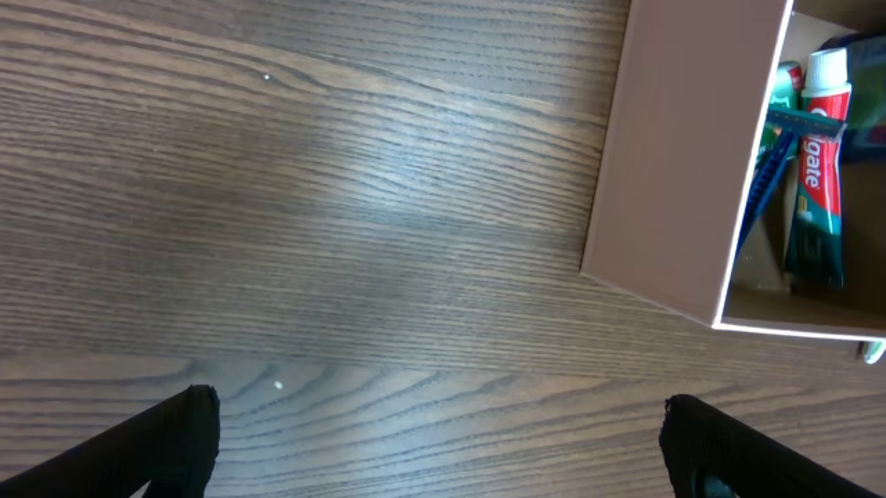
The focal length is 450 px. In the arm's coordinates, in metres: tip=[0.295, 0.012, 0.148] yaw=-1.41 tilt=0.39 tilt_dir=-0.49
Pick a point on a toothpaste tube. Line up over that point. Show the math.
Toothpaste tube: pixel (813, 260)
Spot straight below the gripper: (372, 269)
Offset right in the image ≈ 0.283 m
Offset up in the image ≈ 0.000 m
Image right, in the arm's axes = (cos(yaw), sin(yaw)) = (cos(-1.41), sin(-1.41)) = (0.160, -0.987)
Image up, in the arm's axes = (-sin(yaw), cos(yaw)) = (0.987, 0.160)
Move = offset right × image right + offset up × image up = 0.283 × (0.160, -0.987) + 0.000 × (0.987, 0.160) = (0.045, -0.279) m
Target = tip + move = (0.295, 0.012) + (0.045, -0.279) = (0.340, -0.267) m
Distance to move = √(0.045² + (-0.279)²) = 0.283 m
Lined up before moving (within 0.02 m)? 0.283 ≥ 0.02, so no
